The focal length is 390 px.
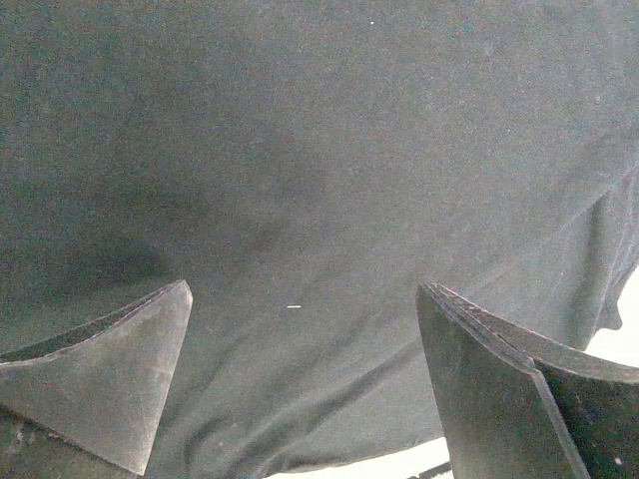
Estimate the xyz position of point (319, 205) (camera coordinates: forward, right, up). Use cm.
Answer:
(18.1, -0.1, 1.8)

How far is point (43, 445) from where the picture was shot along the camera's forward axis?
69 millimetres

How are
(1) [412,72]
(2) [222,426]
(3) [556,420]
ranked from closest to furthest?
(3) [556,420]
(1) [412,72]
(2) [222,426]

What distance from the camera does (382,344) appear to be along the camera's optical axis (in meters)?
0.253

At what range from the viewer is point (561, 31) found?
211mm

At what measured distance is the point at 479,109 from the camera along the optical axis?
0.673ft

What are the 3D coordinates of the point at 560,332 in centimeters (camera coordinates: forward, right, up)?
(40.5, 24.9, -9.3)

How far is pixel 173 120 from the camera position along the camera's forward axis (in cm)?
13.4

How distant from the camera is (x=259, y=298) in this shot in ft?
0.610

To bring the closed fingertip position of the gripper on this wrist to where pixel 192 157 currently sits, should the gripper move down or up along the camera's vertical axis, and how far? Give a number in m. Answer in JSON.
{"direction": "up", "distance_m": 0.051}

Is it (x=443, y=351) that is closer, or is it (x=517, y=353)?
(x=517, y=353)

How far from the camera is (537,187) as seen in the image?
0.265 meters

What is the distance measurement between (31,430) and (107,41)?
0.106m

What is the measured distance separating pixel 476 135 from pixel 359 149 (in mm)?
77

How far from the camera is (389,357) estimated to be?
0.264 meters

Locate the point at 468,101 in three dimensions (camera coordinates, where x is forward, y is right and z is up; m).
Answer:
(0.199, 0.075, 0.073)

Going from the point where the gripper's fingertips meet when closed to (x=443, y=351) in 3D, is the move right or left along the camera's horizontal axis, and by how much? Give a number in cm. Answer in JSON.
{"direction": "right", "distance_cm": 4.3}

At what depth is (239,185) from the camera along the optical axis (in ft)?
0.515

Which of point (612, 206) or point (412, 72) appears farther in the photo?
point (612, 206)

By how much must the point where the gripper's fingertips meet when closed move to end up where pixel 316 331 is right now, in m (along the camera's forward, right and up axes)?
(0.067, 0.003, -0.030)

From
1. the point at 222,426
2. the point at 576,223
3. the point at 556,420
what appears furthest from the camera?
the point at 576,223

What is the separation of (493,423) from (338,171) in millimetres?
122

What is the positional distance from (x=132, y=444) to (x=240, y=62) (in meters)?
0.124

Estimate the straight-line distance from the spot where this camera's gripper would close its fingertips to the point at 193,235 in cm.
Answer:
5.1

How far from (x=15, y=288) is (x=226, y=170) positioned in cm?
8.3

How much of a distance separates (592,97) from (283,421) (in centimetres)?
28.6

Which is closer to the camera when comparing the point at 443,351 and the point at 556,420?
the point at 556,420
